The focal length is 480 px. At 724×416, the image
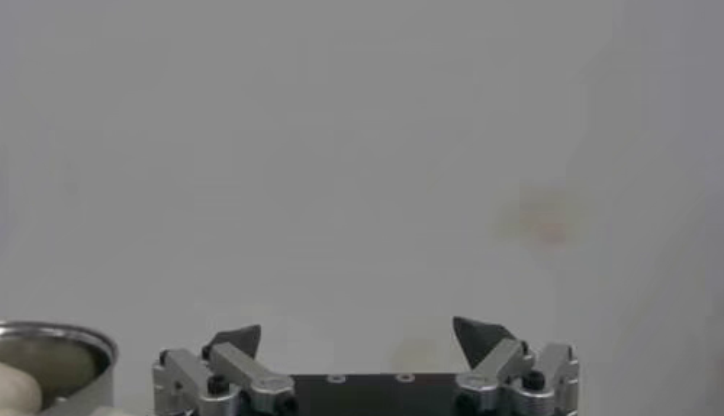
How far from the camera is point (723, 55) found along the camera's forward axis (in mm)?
544

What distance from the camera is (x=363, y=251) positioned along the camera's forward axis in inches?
22.94

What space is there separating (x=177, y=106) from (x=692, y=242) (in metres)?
0.629

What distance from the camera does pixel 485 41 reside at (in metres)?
0.554

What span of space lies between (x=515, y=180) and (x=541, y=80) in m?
0.116

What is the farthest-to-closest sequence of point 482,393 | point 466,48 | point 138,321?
point 138,321, point 466,48, point 482,393

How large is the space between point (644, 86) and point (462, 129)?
20.6 cm

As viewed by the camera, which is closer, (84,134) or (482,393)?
(482,393)

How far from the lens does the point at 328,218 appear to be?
58.1 cm

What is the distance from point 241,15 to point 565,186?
429 mm

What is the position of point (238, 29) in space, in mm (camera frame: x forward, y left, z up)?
(567, 148, 212)

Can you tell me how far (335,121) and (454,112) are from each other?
5.46 inches

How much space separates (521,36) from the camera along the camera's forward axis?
1.811 ft

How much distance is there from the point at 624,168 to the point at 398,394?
0.508 m

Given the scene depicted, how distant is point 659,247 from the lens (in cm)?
56.6

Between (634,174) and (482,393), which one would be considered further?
(634,174)

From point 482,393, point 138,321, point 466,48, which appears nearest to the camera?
point 482,393

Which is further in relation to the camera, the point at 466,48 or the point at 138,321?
the point at 138,321

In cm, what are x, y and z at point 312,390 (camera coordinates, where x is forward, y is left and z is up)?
(15.8, 1.7, -6.1)

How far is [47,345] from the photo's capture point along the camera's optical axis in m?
0.452

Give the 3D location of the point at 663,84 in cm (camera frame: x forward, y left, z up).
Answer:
(55.0, -33.5, 13.7)

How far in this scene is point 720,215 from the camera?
559 millimetres

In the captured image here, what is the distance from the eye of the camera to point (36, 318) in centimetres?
63.0
